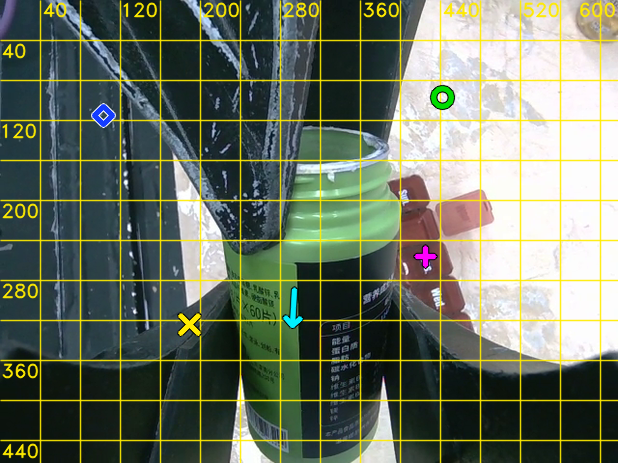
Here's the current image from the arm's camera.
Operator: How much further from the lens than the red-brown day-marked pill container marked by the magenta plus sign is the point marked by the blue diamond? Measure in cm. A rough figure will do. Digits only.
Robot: 5
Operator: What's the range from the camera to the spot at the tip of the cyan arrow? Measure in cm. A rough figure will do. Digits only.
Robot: 10
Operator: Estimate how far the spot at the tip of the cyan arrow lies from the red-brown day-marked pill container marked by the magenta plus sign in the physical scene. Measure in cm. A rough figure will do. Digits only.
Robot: 22
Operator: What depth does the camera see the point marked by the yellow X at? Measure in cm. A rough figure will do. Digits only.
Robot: 9
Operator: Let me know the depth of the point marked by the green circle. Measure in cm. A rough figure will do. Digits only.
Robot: 35
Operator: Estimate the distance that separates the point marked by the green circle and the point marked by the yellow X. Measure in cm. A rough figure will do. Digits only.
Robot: 33
